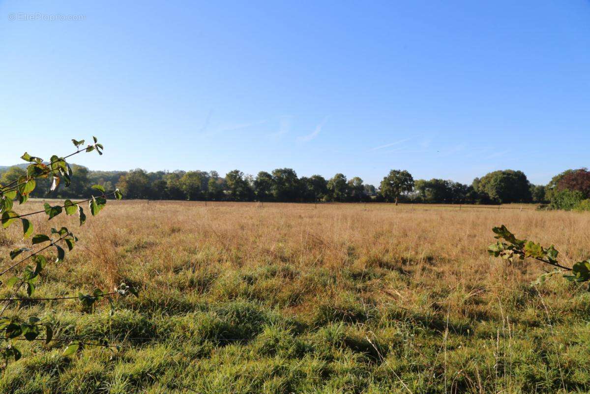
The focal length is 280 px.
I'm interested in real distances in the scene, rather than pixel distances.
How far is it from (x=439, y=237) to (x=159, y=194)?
6352 cm

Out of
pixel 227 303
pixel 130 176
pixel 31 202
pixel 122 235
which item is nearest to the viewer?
pixel 227 303

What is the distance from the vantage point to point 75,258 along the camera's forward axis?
5.77 m

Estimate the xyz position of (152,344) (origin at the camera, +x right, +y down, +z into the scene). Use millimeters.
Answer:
(-1630, 1692, 3193)

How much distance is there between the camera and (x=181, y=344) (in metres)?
3.23

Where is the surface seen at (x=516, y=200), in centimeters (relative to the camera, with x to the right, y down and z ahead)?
(6047, 100, 7594)

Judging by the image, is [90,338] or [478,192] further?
[478,192]

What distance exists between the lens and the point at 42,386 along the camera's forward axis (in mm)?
2488

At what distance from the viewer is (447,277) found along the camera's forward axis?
534cm

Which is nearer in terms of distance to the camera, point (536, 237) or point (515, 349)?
point (515, 349)

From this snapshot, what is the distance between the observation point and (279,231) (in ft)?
32.0

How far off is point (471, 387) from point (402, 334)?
0.84 meters

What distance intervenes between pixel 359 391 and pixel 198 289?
304cm

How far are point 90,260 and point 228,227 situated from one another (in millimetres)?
4191

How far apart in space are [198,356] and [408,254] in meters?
5.28

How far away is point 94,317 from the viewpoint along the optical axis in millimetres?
3490

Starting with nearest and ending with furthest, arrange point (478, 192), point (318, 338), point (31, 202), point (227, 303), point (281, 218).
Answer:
point (318, 338), point (227, 303), point (281, 218), point (31, 202), point (478, 192)

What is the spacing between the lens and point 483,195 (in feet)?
249

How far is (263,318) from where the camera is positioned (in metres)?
3.77

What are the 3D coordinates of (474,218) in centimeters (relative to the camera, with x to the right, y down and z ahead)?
(878, 104, 1362)

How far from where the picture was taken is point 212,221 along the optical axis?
448 inches

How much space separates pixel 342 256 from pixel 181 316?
3.47 m
